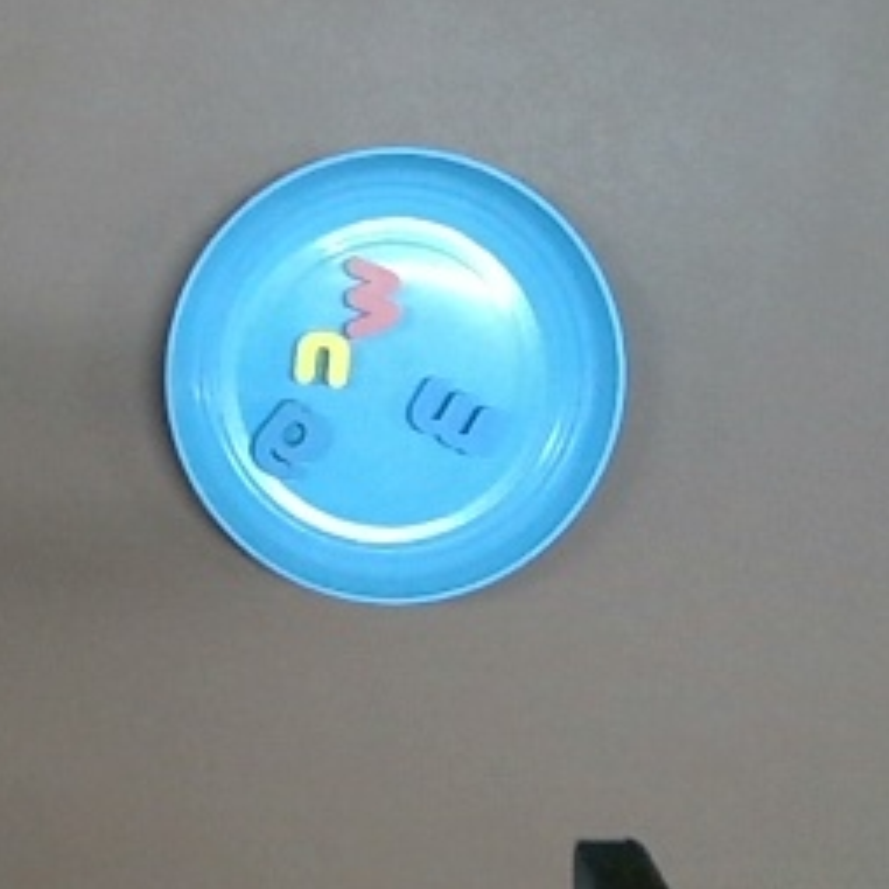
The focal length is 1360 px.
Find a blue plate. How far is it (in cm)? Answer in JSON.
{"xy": [393, 348], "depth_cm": 59.9}
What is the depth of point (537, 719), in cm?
62.1
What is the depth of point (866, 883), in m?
0.628
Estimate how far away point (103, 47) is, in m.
0.590
